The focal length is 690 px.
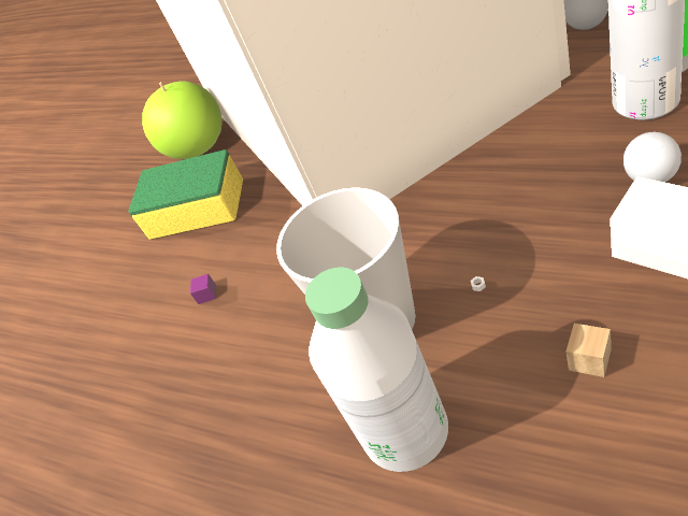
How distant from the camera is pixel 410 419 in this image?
395 mm

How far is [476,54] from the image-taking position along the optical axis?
22.27 inches

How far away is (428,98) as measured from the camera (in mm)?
566

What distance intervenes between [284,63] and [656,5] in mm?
270

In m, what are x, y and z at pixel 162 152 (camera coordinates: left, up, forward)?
(0.190, 0.111, 0.721)

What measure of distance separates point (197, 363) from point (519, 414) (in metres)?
0.256

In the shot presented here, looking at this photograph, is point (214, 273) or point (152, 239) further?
point (152, 239)

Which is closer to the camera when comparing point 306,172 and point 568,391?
point 568,391

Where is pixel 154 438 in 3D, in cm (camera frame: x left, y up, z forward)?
(14.2, -13.4, 51.3)

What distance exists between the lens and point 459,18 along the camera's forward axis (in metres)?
0.538

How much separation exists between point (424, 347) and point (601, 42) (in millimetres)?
372

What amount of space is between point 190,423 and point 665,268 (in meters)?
0.356

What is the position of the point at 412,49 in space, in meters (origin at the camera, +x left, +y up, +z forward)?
(-0.053, 0.161, 0.532)

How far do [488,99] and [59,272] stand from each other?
447 mm

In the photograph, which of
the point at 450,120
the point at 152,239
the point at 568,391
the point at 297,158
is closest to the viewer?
the point at 568,391

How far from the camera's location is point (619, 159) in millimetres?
553

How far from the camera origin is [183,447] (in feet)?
1.637

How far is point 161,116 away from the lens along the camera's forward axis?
69.3 centimetres

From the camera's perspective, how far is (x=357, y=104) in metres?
0.535

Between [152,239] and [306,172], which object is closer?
[306,172]

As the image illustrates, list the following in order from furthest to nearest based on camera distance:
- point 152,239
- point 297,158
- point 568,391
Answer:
point 152,239, point 297,158, point 568,391

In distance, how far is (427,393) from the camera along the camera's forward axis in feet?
1.313

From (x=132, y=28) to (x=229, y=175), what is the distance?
0.509m
